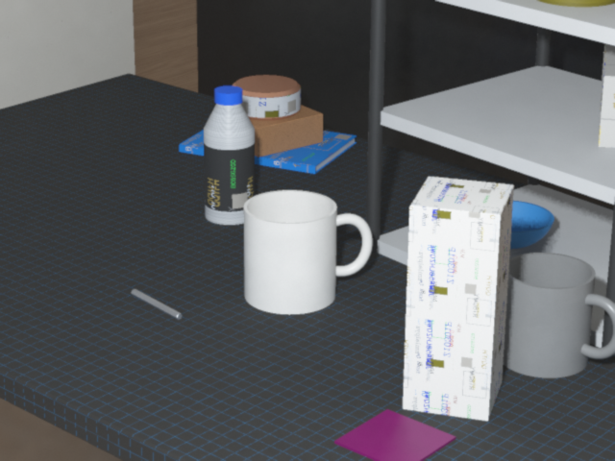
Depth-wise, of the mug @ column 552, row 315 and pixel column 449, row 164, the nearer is the mug @ column 552, row 315.
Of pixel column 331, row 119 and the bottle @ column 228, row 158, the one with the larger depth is pixel column 331, row 119.
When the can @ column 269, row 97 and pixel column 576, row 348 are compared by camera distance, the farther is the can @ column 269, row 97.
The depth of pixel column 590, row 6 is 1.36 m.
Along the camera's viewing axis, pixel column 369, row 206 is 1.58 m out.
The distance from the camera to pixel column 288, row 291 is 1.44 m.
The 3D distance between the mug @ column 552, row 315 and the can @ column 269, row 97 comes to 0.63 m.
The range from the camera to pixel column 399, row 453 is 1.21 m.
